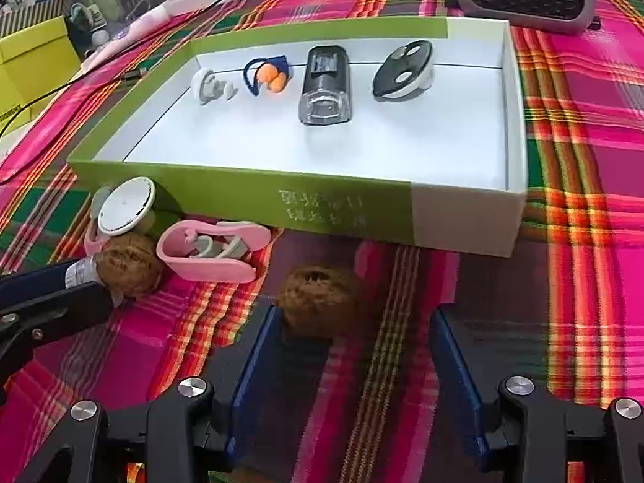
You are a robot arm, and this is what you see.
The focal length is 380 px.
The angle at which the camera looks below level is 52°.
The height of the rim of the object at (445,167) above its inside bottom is 1.4 in.
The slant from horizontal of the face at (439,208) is 90°.
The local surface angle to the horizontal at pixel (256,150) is 2°.
